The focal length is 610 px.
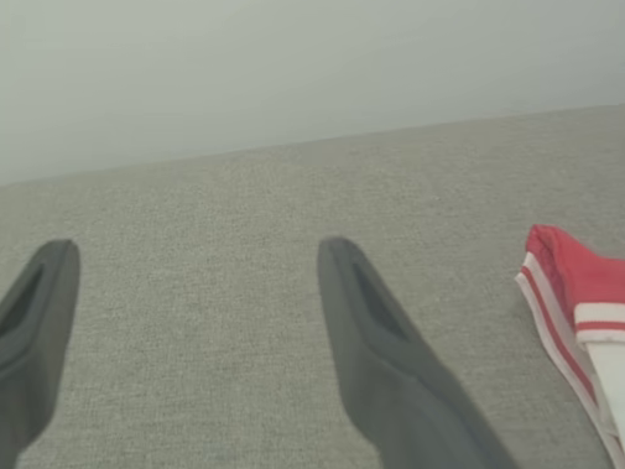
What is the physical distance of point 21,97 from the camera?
641 millimetres

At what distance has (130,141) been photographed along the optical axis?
26.73 inches

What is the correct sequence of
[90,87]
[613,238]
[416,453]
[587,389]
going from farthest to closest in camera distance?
[90,87] > [613,238] > [587,389] > [416,453]

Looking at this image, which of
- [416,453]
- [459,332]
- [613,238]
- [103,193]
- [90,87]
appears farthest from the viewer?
[90,87]

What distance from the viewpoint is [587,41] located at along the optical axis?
670 mm

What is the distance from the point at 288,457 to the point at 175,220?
20.6 cm

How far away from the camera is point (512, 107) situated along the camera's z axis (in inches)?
27.61

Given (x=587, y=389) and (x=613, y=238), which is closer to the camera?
(x=587, y=389)

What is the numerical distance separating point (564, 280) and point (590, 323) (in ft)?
0.08

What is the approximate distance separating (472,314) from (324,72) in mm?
422

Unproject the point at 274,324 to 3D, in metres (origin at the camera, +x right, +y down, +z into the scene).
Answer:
(-0.019, 0.045, 0.305)

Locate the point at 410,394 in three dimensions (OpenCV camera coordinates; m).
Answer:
(0.012, 0.019, 0.076)

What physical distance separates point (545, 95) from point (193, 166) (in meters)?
0.42

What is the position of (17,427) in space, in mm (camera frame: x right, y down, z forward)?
(-40, 27, 79)

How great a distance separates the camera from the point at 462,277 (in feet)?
1.06

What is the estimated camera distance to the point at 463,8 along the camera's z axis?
637 millimetres

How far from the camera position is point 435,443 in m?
0.07

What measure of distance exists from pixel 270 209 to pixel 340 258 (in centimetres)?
30.5

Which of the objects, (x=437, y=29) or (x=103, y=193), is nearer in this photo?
(x=103, y=193)

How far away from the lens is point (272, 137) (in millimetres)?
691

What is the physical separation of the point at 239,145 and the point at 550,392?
1.625ft

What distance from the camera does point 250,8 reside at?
24.22 inches

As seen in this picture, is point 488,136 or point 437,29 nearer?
point 488,136
